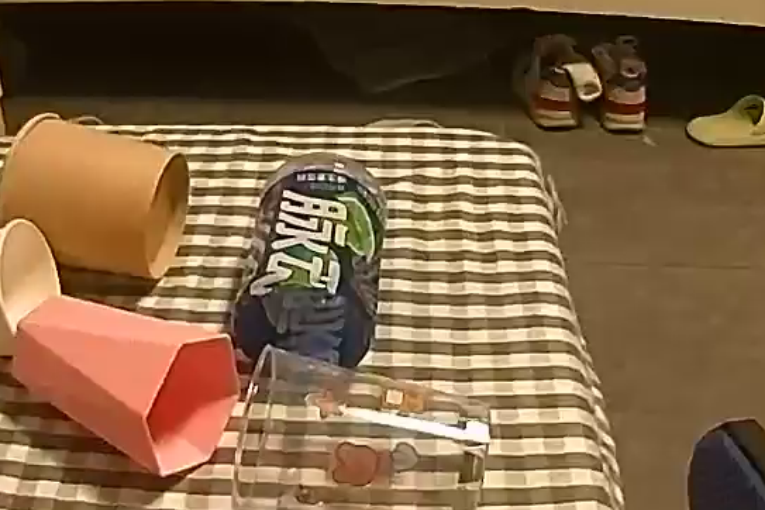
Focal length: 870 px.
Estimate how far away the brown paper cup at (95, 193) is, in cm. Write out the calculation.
Actual size ≈ 7.8 cm
Endpoints: (72, 269), (114, 132)
Apparent size = sqrt((114 - 72)^2 + (269 - 132)^2) = 143 px
Distance from the camera = focal length * actual size / apparent size = 870 * 7.8 / 143 = 47.5 cm
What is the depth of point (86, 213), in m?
0.444
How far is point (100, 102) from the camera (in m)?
1.693
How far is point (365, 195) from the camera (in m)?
0.450
